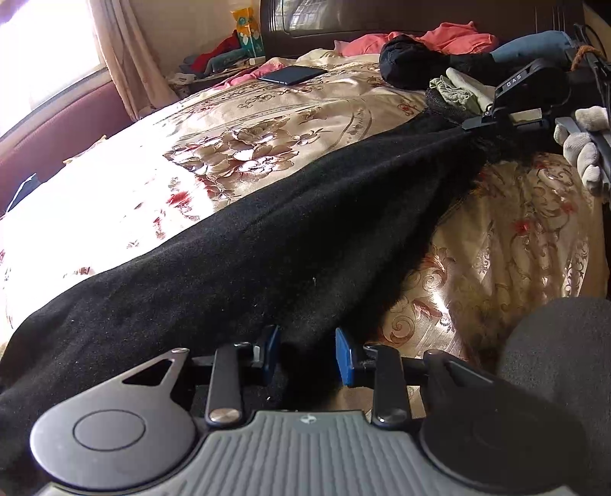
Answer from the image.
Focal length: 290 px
additional distance the gold flowered bedspread located at (229, 126) beyond the point at (198, 214) - 0.216 m.
the dark tablet located at (292, 74)/the point at (105, 118) closer to camera - The dark tablet located at (292, 74).
less depth (the point at (466, 71) vs the point at (165, 203)) - The point at (165, 203).
